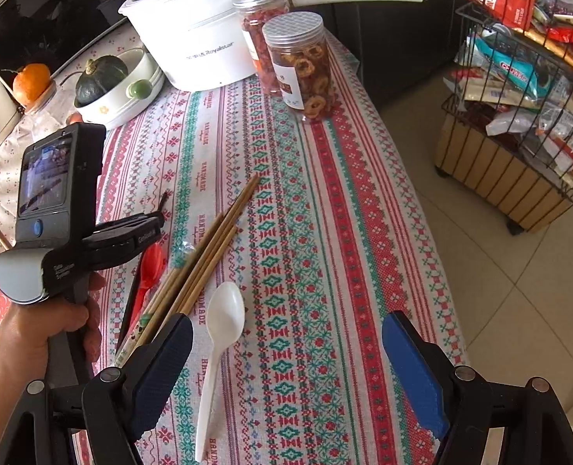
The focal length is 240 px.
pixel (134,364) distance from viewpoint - 76mm.
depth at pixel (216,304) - 232mm.
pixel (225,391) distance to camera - 208mm.
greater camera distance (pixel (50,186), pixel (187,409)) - Pixel (187,409).
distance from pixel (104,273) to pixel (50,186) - 179mm.
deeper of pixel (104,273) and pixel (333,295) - Pixel (104,273).
